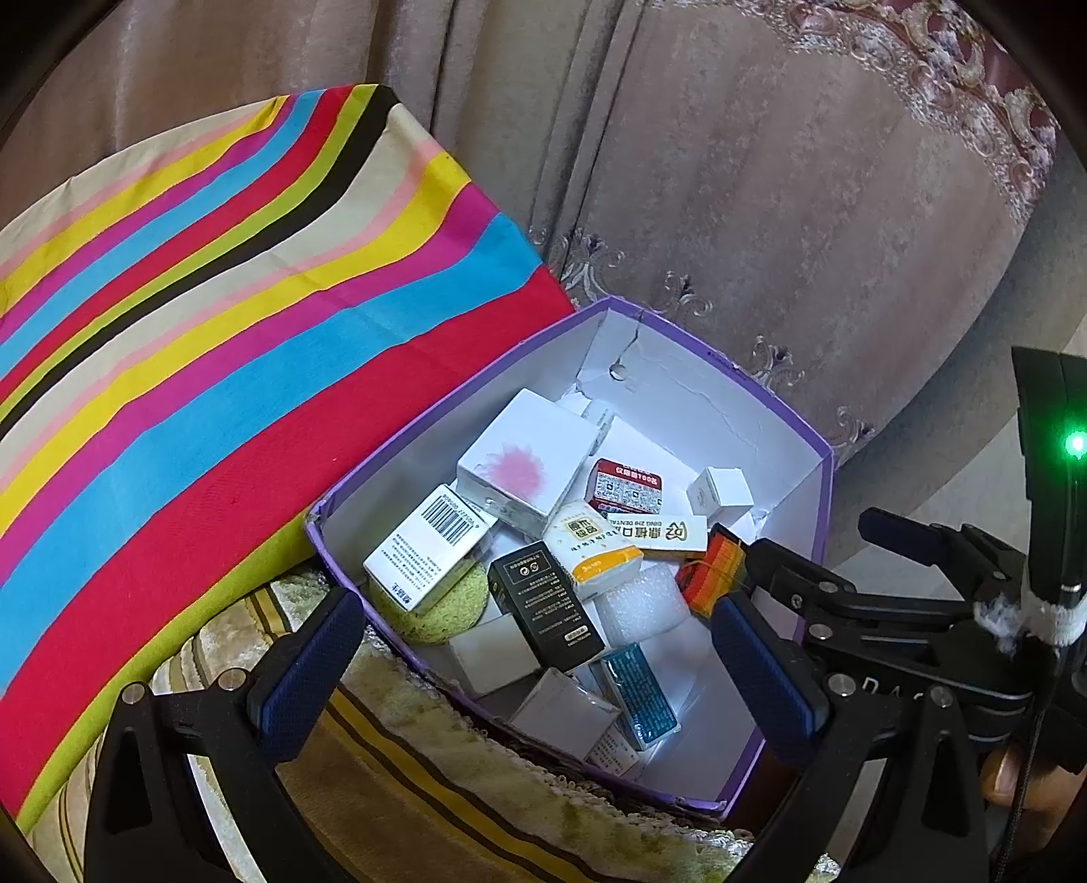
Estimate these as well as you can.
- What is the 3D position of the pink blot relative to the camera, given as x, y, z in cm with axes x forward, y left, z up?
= (26.6, 1.3, 0.0)
